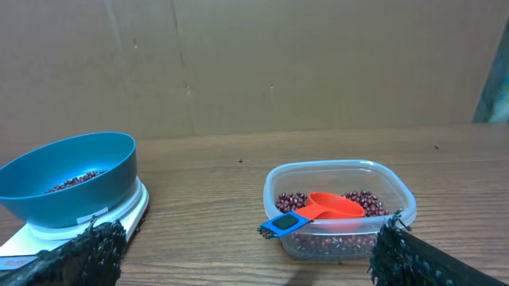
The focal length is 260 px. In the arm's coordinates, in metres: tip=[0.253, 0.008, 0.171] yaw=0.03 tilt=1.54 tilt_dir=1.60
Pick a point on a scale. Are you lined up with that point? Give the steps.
Scale: pixel (36, 238)
Spot straight below the gripper: below the image
Gap right in the image: about -0.289 m
Gap up in the image: about 0.166 m
Image right, in the arm's axes = (cos(yaw), sin(yaw)) = (cos(0.03), sin(0.03)) = (1.000, 0.030)
Image up, in the arm's axes = (-sin(yaw), cos(yaw)) = (-0.030, 1.000)
Move = gap right * image right + gap up * image up = -0.289 * (1.000, 0.030) + 0.166 * (-0.030, 1.000) = (-0.294, 0.157) m
New position = tip + move = (0.253, 0.008) + (-0.294, 0.157) = (-0.041, 0.165) m
Distance to move = sqrt((-0.294)^2 + 0.157^2) = 0.333 m
Lined up (within 0.02 m)? 0.333 >= 0.02, so no
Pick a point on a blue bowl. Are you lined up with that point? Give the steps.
Blue bowl: pixel (85, 153)
Spot straight below the gripper: below the image
Gap right in the image: about -0.283 m
Gap up in the image: about 0.296 m
Image right, in the arm's axes = (cos(yaw), sin(yaw)) = (cos(0.03), sin(0.03)) = (1.000, 0.030)
Image up, in the arm's axes = (-sin(yaw), cos(yaw)) = (-0.030, 1.000)
Move = gap right * image right + gap up * image up = -0.283 * (1.000, 0.030) + 0.296 * (-0.030, 1.000) = (-0.292, 0.288) m
New position = tip + move = (0.253, 0.008) + (-0.292, 0.288) = (-0.039, 0.296) m
Distance to move = sqrt((-0.292)^2 + 0.288^2) = 0.410 m
Lined up (within 0.02 m)? 0.410 >= 0.02, so no
